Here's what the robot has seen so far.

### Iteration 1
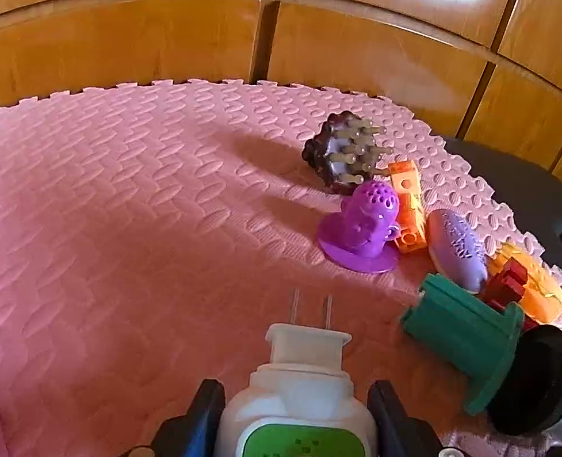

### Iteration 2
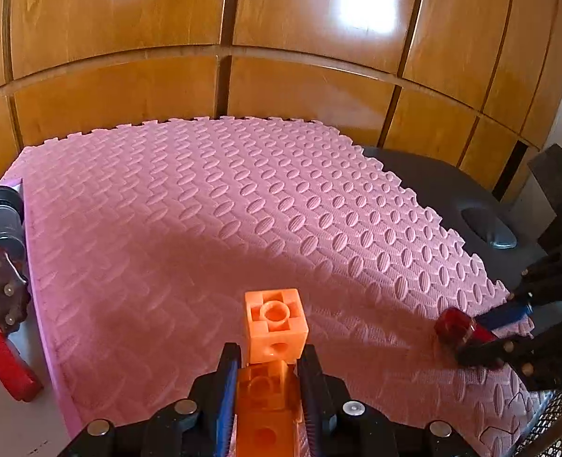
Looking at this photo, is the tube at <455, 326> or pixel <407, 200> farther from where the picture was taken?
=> Pixel <407, 200>
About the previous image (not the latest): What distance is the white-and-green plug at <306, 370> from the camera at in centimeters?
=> 9.8 centimeters
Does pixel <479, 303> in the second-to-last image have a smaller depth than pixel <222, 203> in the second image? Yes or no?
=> Yes
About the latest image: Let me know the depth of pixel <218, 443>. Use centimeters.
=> 5.8 centimeters
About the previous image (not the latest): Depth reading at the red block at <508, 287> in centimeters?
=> 17.8 centimeters
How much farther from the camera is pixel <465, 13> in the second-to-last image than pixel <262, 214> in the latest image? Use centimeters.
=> 15.8 centimeters
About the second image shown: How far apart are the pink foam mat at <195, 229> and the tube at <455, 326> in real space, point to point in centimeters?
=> 22.2 centimeters
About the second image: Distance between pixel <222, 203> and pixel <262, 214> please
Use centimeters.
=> 4.0 centimeters
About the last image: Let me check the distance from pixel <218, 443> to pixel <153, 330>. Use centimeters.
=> 11.6 centimeters
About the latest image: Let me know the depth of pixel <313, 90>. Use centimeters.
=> 52.8 centimeters
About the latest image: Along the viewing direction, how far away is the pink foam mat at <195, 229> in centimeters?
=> 23.7 centimeters
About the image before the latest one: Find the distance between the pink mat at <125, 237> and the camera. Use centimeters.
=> 19.8 centimeters
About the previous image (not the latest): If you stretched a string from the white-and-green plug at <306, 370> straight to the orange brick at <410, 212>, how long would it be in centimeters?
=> 15.7 centimeters
